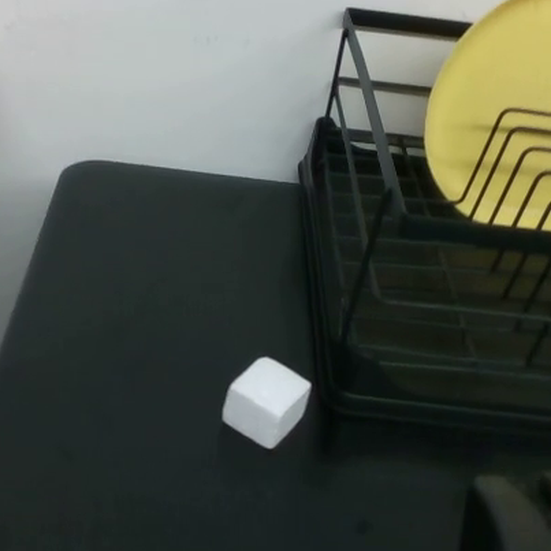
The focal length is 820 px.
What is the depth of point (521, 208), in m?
0.56
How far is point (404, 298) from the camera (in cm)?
57.1
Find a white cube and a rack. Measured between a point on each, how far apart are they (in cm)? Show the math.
White cube: at (264, 404), depth: about 44.1 cm
Rack: at (435, 321), depth: about 55.2 cm
Difference in the image plane: about 12.9 cm
Depth difference = 55.2 - 44.1 = 11.1 cm
Distance = sqrt(difference in the image plane^2 + depth difference^2) = sqrt(12.9^2 + 11.1^2) = 17.0 cm
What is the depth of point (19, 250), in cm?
76.3
